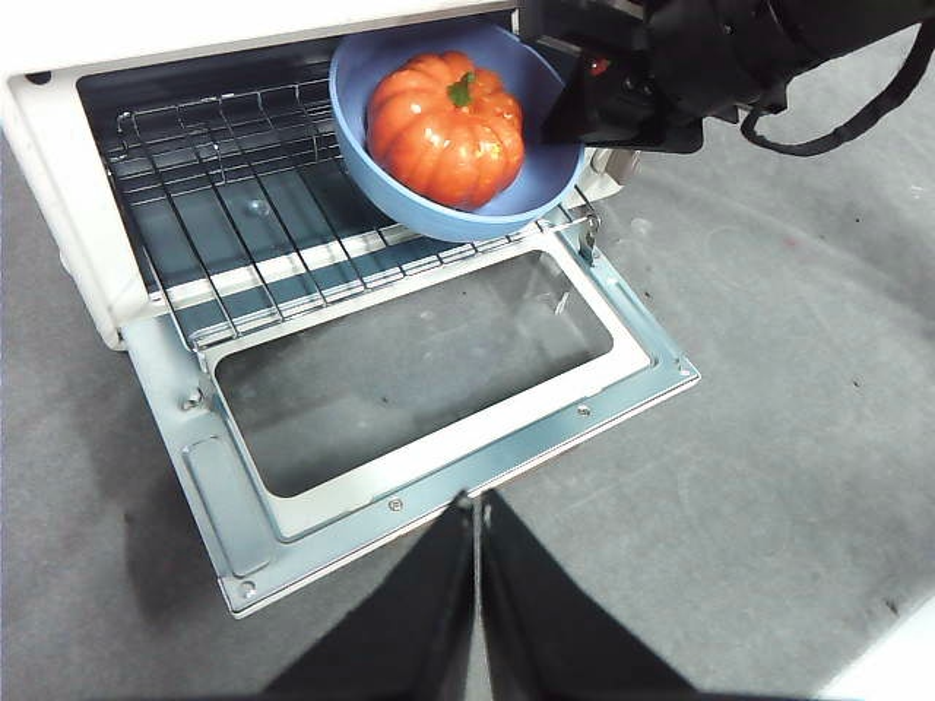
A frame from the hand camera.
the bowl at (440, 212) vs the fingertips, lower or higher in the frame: Higher.
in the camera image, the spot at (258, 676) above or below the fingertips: Below.
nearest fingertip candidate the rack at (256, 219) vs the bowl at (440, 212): The bowl.
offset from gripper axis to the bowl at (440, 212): 0.019 m left; 0.023 m up.
